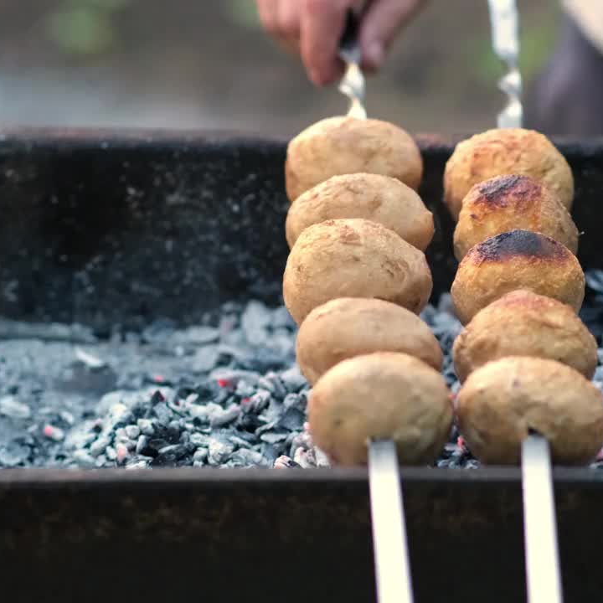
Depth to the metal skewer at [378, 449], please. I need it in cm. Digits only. 71.6
